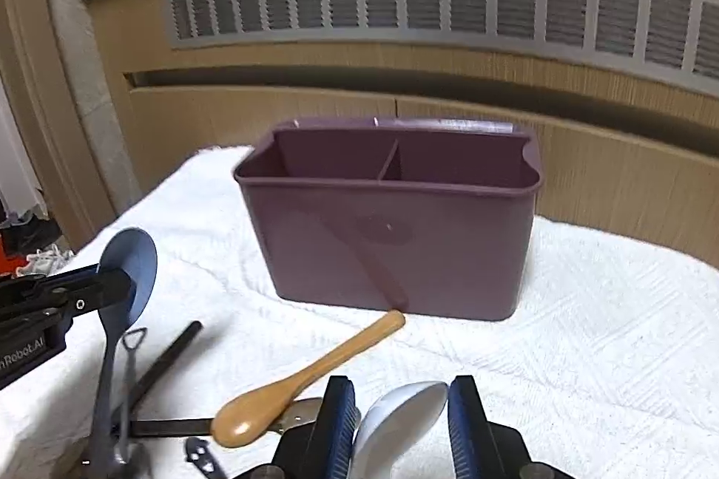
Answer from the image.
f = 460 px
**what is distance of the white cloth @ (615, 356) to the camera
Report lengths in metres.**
0.271 meters.

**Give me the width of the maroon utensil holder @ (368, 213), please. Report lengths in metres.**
0.174 meters.

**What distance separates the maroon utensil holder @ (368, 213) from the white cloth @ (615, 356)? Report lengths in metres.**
0.182 meters.

